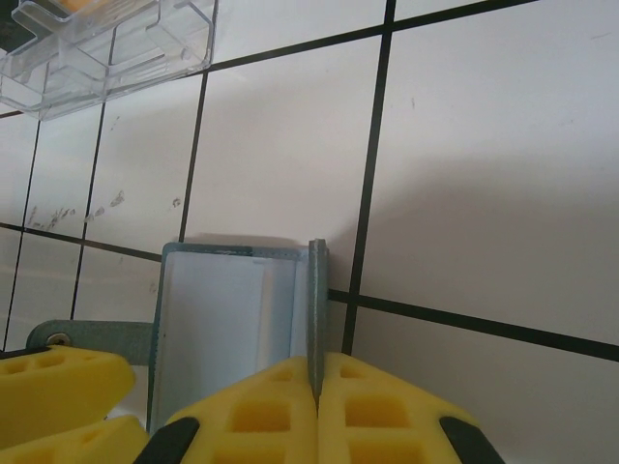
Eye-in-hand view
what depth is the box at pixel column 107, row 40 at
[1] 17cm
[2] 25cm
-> [2]
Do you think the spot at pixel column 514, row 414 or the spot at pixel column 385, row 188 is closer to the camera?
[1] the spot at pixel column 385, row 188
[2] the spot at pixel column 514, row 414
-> [2]
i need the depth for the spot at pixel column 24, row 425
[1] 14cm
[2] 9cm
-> [1]
